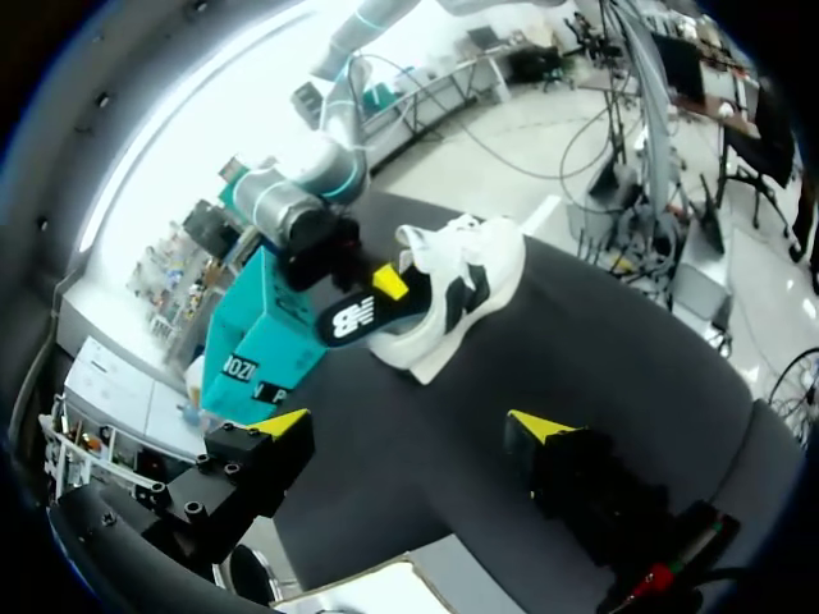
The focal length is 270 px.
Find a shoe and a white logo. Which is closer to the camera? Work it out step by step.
Shoe: pixel (474, 261), depth ≈ 34.7 cm
White logo: pixel (356, 316), depth ≈ 29.4 cm
Comparison: 29.4 < 34.7
Closer to the camera: white logo
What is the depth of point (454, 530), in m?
0.238
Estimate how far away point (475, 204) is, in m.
1.824
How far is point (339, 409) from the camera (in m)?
0.429
